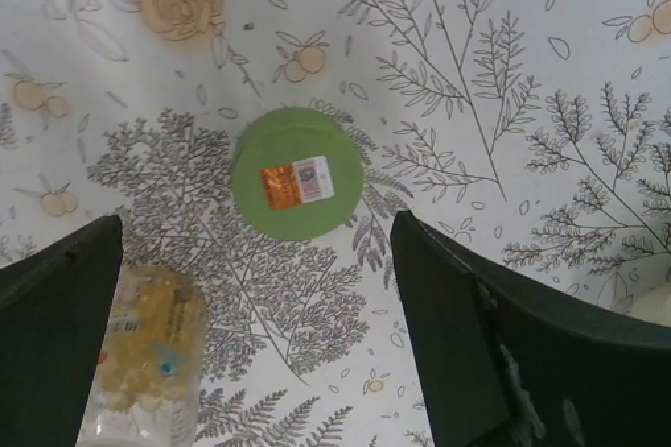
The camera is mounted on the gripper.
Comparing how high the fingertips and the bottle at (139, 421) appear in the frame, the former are higher.
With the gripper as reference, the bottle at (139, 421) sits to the left.
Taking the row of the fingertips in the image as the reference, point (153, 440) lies below it.
